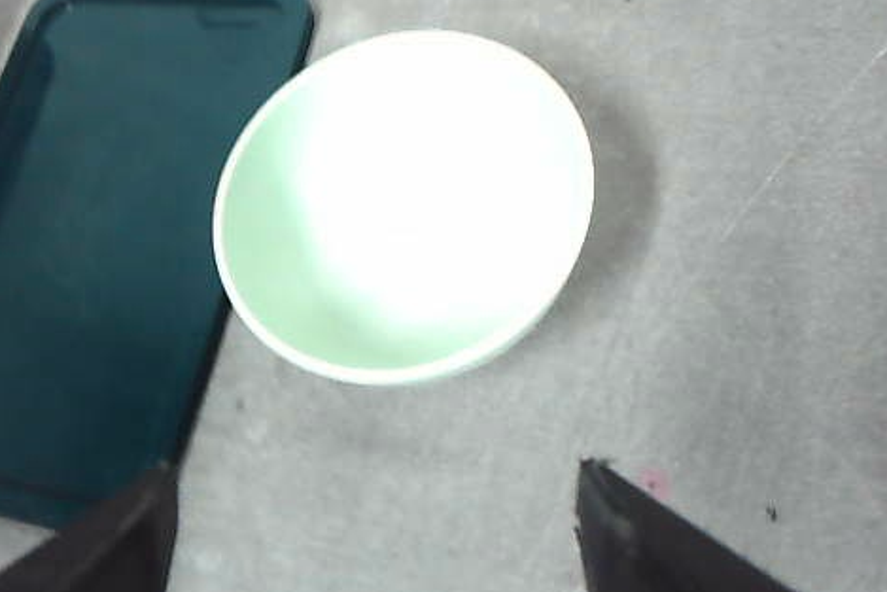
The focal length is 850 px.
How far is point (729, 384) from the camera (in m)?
0.299
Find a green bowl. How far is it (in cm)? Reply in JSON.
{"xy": [407, 207], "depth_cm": 36.3}
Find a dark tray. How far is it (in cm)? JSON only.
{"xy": [63, 269], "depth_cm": 38.8}
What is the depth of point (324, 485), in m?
0.324
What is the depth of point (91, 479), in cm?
34.4
